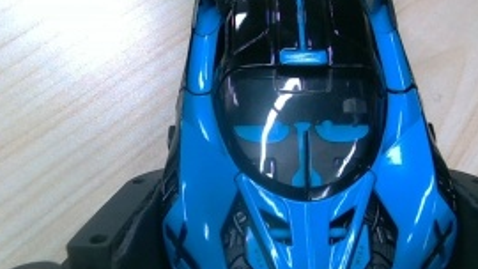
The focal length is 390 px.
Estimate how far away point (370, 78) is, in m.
0.086
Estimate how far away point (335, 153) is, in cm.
8.1
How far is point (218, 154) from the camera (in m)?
0.082
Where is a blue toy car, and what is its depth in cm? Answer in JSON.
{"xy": [308, 206], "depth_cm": 7.7}
